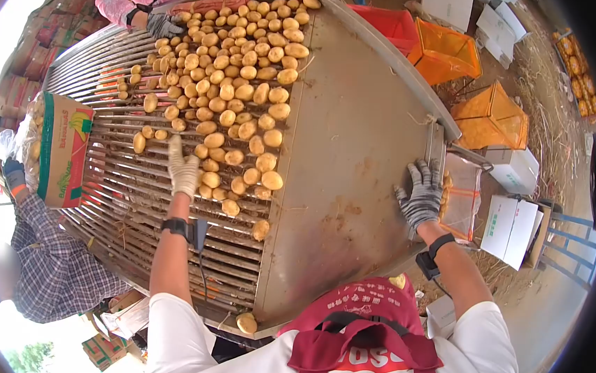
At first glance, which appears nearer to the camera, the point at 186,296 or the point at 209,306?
the point at 186,296

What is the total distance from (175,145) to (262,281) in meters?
0.404

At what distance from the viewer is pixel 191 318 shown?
25.1cm

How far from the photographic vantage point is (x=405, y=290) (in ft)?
1.486

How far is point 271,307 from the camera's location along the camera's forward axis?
1.677ft

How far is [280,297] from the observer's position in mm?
511

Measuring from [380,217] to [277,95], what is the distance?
0.377 m

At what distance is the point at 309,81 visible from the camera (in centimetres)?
47.5

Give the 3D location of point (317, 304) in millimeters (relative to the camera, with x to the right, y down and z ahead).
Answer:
(46, 251, 405)

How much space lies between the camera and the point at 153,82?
479mm

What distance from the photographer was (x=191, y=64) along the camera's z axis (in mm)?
432

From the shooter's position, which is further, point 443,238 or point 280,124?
point 280,124

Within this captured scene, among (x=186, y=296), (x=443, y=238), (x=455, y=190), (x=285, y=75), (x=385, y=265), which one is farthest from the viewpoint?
(x=455, y=190)

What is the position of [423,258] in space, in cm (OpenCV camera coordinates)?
(27.3, 15.5, 38.8)

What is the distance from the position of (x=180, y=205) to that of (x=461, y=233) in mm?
839

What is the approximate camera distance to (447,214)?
724 millimetres

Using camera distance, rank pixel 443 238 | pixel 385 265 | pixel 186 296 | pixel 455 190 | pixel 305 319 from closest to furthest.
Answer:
pixel 186 296, pixel 443 238, pixel 305 319, pixel 385 265, pixel 455 190

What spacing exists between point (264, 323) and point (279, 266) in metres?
0.184

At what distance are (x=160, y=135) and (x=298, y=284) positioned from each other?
54.7 cm

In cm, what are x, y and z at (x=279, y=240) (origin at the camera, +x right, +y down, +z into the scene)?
(-4.3, 12.9, 49.9)

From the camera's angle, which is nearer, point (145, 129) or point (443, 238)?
point (443, 238)

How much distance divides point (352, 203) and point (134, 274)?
0.730 metres

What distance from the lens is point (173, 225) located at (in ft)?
1.194
